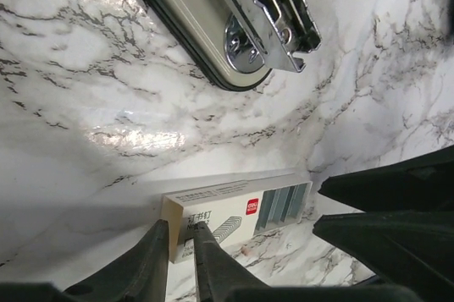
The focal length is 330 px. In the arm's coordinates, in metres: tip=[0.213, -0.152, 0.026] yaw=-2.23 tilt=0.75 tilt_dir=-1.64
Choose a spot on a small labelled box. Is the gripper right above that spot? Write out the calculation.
Small labelled box: at (240, 210)
Going straight down, the gripper lands at: (181, 228)
Gap right in the image: about 0.036 m
Gap up in the image: about -0.004 m
Image right, in the arm's axes = (cos(yaw), sin(yaw)) = (cos(-2.23), sin(-2.23)) = (-0.612, -0.790)
Image up, in the arm's axes = (-sin(yaw), cos(yaw)) = (0.790, -0.612)
Move = gap right * image right + gap up * image up = 0.036 * (-0.612, -0.790) + (-0.004) * (0.790, -0.612) = (-0.025, -0.026) m
Goal = tip + move = (0.213, -0.152) + (-0.025, -0.026) = (0.188, -0.178) m
Distance to move = sqrt((-0.025)^2 + (-0.026)^2) = 0.036 m
Lined up (within 0.02 m)? 0.036 >= 0.02, so no
